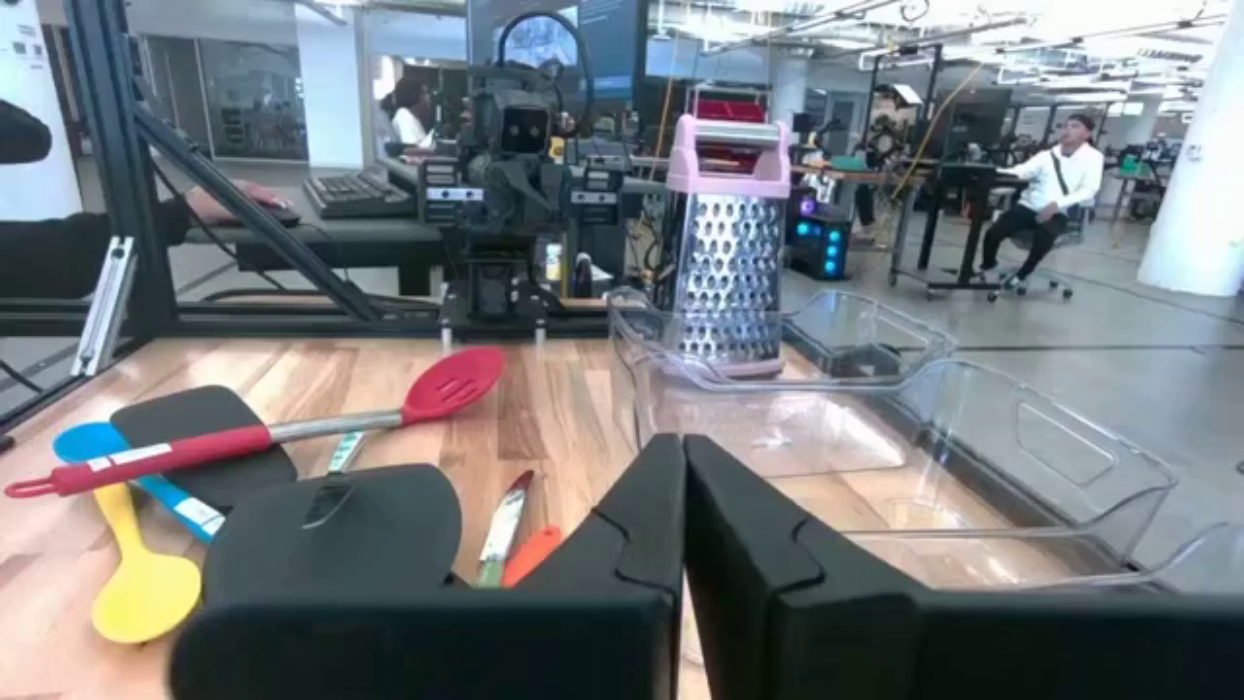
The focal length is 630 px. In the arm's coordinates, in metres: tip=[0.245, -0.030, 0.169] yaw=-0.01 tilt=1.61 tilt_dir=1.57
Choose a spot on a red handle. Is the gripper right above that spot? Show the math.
Red handle: at (162, 457)
Going straight down, the gripper lands: below the picture
Error right in the picture ≈ -0.282 m
Error up in the picture ≈ 0.239 m
Picture right, in the arm's axes = (cos(yaw), sin(yaw)) = (cos(-0.01), sin(-0.01)) = (1.000, -0.010)
Picture up, in the arm's axes = (-sin(yaw), cos(yaw)) = (0.010, 1.000)
Move = error right × picture right + error up × picture up = -0.282 × (1.000, -0.010) + 0.239 × (0.010, 1.000) = (-0.280, 0.242) m
New position = tip + move = (0.245, -0.030) + (-0.280, 0.242) = (-0.035, 0.212) m
Length of the move = √((-0.280)² + 0.242²) = 0.370 m
Lined up (within 0.02 m)? 0.370 ≥ 0.02, so no
